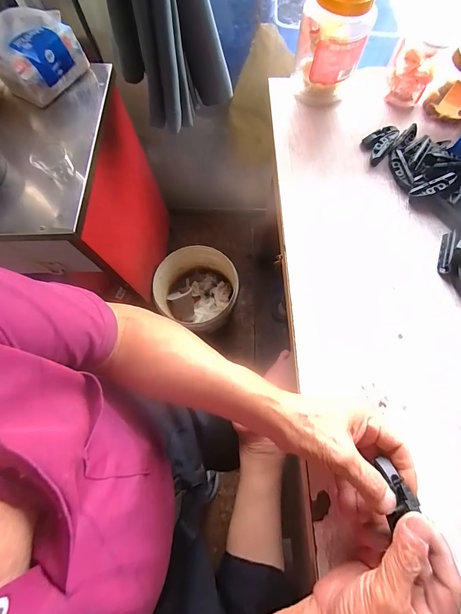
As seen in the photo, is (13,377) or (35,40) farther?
(35,40)

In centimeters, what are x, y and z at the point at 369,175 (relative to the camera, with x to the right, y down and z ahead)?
(22.7, -21.9, 43.0)

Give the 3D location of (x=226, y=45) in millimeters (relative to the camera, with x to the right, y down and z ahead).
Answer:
(-7, -642, 617)

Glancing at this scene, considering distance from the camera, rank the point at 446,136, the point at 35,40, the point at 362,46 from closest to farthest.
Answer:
1. the point at 362,46
2. the point at 446,136
3. the point at 35,40

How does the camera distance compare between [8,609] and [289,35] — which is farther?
[289,35]

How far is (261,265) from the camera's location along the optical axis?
1.205 m

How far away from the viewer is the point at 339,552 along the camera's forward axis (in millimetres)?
330

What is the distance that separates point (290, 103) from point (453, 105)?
281 mm

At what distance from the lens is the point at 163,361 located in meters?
0.359

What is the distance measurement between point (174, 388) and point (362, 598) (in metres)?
0.232

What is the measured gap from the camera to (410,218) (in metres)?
0.415

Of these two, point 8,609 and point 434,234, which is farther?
point 434,234

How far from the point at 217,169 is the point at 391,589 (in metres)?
1.196

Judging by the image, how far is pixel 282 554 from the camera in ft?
1.682

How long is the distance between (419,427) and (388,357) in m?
0.081

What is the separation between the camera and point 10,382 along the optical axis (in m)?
0.240

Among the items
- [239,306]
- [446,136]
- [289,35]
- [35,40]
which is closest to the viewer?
[446,136]

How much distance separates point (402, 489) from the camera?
281 millimetres

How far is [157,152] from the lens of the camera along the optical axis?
1146mm

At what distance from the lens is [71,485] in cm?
25.4

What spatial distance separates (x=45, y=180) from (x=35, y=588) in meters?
0.622

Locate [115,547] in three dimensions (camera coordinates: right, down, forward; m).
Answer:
(-0.095, 0.199, 0.314)
